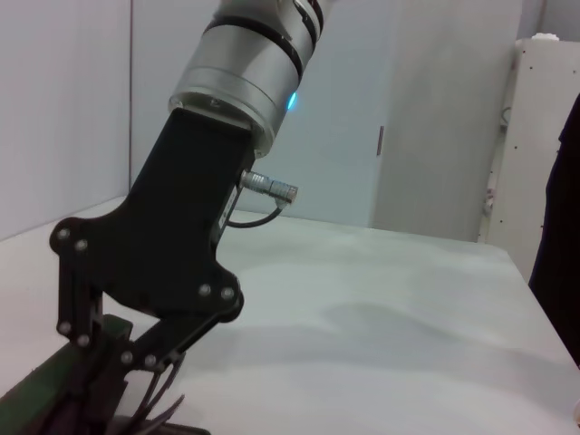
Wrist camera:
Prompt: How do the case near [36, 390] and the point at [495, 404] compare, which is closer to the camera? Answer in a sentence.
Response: Between the case near [36, 390] and the point at [495, 404], the lens is nearest to the case near [36, 390].

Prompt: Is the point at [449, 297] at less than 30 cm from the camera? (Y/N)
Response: N

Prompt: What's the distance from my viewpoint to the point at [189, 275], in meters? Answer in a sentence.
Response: The z-distance from the camera to the point at [189, 275] is 0.253 m.

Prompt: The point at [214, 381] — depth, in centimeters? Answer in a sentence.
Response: The point at [214, 381] lies at roughly 38.7 cm from the camera.

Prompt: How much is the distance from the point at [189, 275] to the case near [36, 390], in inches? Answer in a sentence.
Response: The estimated distance from the case near [36, 390] to the point at [189, 275] is 3.0 in.

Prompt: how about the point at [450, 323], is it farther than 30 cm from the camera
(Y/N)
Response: Y

